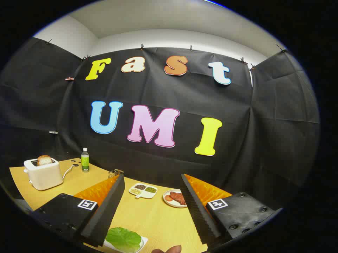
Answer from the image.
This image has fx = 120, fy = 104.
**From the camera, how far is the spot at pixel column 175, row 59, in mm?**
I'd say 851 millimeters.

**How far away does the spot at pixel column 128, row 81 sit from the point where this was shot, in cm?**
Roughly 86.5 centimeters.

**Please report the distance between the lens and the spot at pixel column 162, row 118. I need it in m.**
Estimated at 0.813 meters.

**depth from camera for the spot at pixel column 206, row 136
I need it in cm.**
79.1 centimeters, roughly.

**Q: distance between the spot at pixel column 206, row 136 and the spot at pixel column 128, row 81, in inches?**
That's roughly 31.4 inches.

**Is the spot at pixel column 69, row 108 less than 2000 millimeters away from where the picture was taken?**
Yep.

